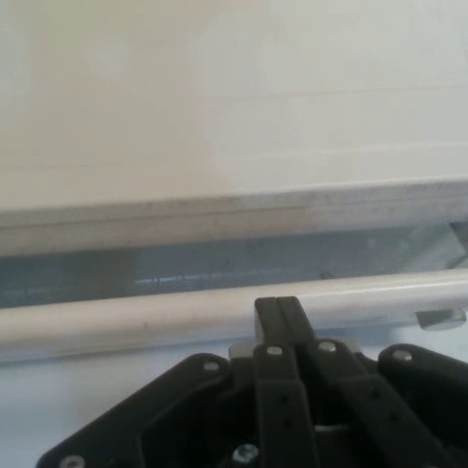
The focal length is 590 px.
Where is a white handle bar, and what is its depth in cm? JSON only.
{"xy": [57, 327], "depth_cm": 25.4}
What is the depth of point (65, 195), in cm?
26.7
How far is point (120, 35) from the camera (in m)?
0.31
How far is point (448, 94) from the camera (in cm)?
30.4
